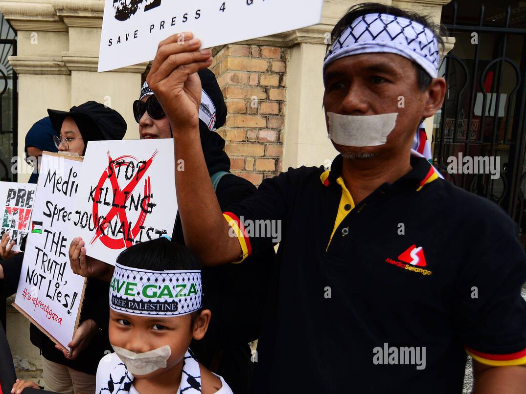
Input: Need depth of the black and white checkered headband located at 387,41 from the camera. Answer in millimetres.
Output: Approximately 1174mm.
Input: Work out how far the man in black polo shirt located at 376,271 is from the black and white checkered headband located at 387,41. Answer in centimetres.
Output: Approximately 35.9cm.
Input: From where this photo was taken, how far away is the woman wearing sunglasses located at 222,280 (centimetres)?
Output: Approximately 144.0cm.
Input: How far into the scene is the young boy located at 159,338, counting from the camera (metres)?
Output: Approximately 1.313m.
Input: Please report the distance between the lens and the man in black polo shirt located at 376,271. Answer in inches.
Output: Approximately 45.6in.
